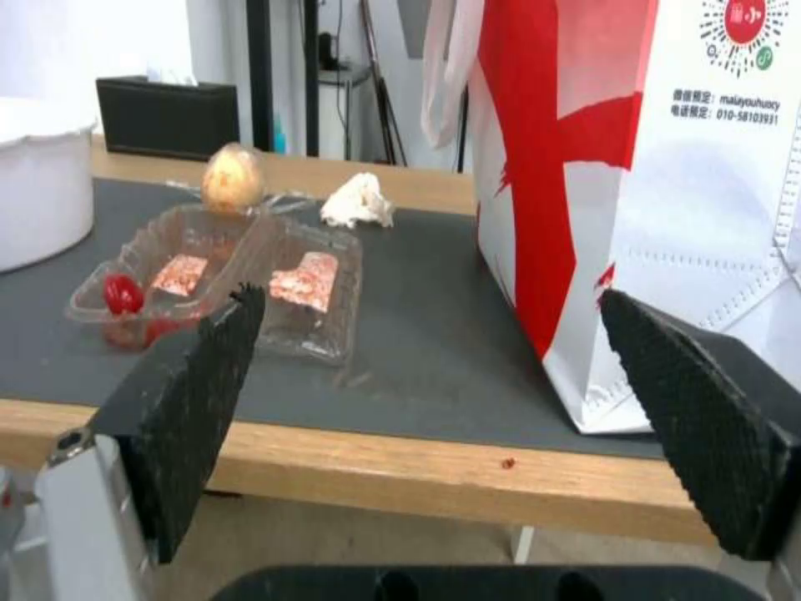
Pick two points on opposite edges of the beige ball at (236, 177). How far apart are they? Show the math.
True span ≈ 7.1 cm
Edge pixels: (204, 177), (262, 177)
Span in the image = 262 − 204 = 58 px
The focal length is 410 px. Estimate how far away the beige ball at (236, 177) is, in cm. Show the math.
Depth = focal length × true span ÷ span in the image = 410 × 7.1 ÷ 58 = 50.2 cm
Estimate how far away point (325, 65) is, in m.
1.96
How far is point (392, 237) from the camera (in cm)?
52.7
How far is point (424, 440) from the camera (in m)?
0.27
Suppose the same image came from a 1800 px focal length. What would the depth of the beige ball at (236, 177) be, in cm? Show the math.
Depth = focal length × true span ÷ span in the image = 1800 × 7.1 ÷ 58 = 220.3 cm
